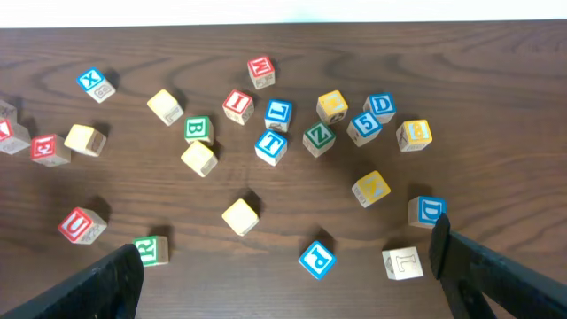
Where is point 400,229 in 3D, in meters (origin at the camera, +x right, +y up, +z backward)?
(0.146, -0.087, -0.349)

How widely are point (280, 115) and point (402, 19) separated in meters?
0.273

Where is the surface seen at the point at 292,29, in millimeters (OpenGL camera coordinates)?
(20, 205, -458)

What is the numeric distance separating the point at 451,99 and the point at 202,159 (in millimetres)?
356

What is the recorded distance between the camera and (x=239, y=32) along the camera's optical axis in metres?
0.457

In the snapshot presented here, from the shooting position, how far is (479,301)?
81 millimetres

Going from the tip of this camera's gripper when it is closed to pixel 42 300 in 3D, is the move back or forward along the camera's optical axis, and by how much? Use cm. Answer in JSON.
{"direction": "back", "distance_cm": 3.1}

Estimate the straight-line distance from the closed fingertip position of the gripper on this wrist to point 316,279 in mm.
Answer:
262

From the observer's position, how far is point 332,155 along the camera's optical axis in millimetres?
383

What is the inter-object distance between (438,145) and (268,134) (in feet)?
0.751

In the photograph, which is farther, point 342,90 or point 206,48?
point 206,48

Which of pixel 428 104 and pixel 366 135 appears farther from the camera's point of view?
pixel 428 104

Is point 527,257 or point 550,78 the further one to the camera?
point 550,78

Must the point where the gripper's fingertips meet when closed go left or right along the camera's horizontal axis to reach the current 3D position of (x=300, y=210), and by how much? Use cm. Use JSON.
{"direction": "right", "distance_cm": 2.5}

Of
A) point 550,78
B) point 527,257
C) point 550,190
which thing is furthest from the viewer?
point 550,78

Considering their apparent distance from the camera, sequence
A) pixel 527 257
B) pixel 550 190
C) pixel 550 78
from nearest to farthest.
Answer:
1. pixel 527 257
2. pixel 550 190
3. pixel 550 78

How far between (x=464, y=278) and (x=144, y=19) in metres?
0.528

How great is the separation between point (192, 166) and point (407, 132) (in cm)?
26.9

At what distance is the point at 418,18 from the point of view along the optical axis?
1.497 ft

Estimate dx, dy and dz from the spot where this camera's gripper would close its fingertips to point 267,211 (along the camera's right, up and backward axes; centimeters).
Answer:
(-1.5, -3.1, -26.4)

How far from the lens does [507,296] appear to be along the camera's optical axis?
0.065m

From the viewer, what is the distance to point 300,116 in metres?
0.404

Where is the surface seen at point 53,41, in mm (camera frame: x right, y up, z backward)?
(-365, 188, -457)

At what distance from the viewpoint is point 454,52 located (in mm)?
438

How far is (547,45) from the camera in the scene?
440 millimetres

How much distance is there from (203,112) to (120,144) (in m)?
0.122

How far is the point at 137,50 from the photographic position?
0.448 metres
